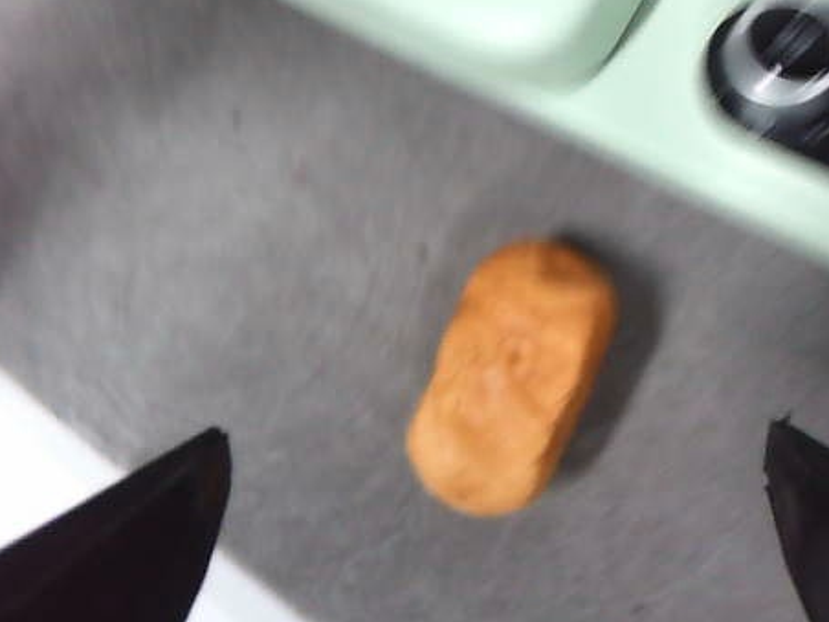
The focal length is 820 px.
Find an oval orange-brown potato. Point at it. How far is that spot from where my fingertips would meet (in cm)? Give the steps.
Where the fingertips would meet: at (503, 452), depth ≈ 12.3 cm
Oval orange-brown potato: at (514, 377), depth ≈ 25.6 cm
Ahead = object depth − fingertip depth = 25.6 − 12.3 = 13.3 cm
Right of the fingertips ≈ 0.4 cm
Down from the fingertips ≈ 0.9 cm
Straight-line distance = √(ahead² + right² + down²) = √(13.3² + 0.4² + 0.9²) = 13.3 cm
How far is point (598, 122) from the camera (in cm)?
25.4
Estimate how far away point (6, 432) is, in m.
0.37
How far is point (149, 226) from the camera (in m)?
0.36
